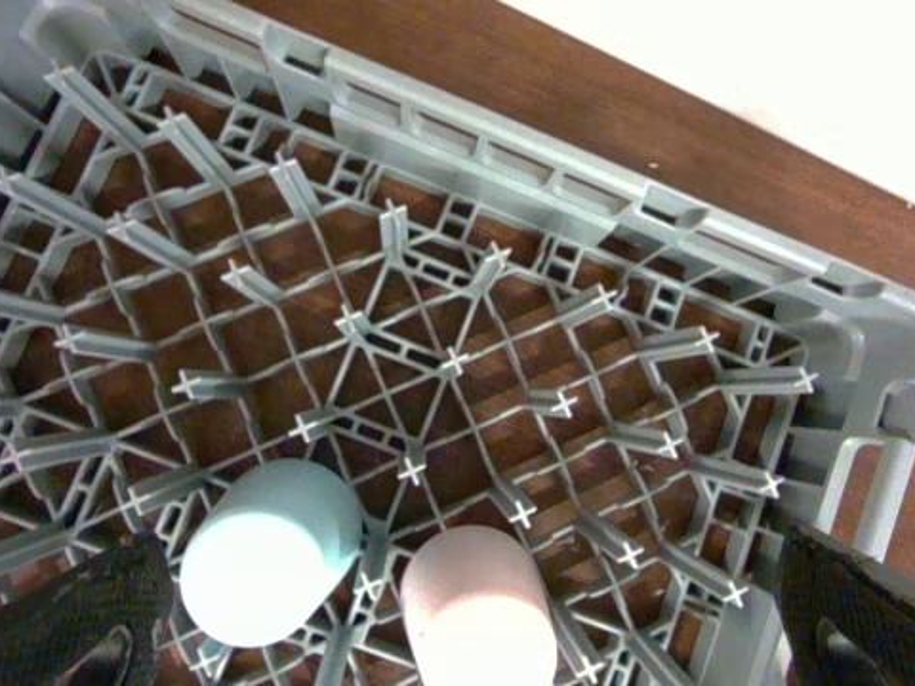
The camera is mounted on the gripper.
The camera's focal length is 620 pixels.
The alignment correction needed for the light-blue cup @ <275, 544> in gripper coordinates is 8.2 cm to the left and 11.0 cm down.
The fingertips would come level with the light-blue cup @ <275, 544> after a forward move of 11.8 cm.
